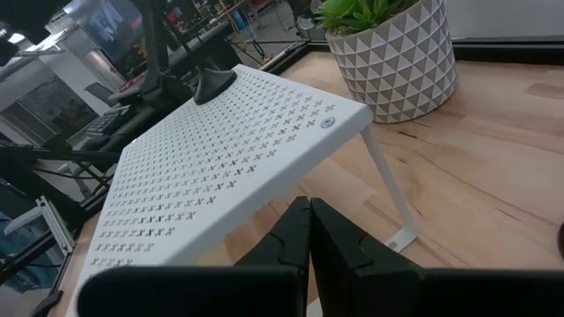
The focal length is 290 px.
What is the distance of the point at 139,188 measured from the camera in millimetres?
262

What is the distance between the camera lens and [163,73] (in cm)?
64.3

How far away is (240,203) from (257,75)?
0.22 m

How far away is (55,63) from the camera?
3.72m

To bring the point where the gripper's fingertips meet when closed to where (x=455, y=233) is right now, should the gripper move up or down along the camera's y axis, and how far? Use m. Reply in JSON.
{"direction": "down", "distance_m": 0.041}

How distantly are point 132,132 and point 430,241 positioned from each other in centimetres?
99.9

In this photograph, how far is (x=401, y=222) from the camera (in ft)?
0.86

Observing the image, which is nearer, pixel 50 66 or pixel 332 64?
pixel 332 64

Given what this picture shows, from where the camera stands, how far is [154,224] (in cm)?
19.5

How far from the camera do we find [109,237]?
217 millimetres

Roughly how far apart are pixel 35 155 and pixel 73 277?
30.4 centimetres

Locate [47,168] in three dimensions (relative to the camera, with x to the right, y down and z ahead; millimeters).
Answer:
(-553, 20, 667)

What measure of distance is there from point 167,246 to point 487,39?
0.44 metres

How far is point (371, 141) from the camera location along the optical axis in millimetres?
194

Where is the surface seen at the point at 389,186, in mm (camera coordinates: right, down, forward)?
(80, 20, 215)

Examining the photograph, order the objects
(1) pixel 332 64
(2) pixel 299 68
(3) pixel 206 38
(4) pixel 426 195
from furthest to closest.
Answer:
(3) pixel 206 38
(2) pixel 299 68
(1) pixel 332 64
(4) pixel 426 195

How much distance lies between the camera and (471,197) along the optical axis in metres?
0.24

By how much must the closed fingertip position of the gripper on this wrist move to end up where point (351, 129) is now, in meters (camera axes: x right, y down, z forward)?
(0.031, -0.037, 0.063)

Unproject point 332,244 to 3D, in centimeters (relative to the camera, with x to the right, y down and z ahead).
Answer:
(1.2, 2.1, 7.0)

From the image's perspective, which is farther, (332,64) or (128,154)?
(332,64)

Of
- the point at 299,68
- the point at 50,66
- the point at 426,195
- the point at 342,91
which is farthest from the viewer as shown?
the point at 50,66

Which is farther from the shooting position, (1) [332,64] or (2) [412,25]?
(1) [332,64]

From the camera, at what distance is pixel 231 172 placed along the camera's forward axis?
0.641ft

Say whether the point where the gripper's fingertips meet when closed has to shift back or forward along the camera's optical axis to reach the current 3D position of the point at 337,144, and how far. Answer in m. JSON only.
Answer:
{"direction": "forward", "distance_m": 0.063}

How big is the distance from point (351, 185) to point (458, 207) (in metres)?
0.11

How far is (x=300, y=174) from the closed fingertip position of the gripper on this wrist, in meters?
0.06

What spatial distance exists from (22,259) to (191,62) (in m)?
0.79
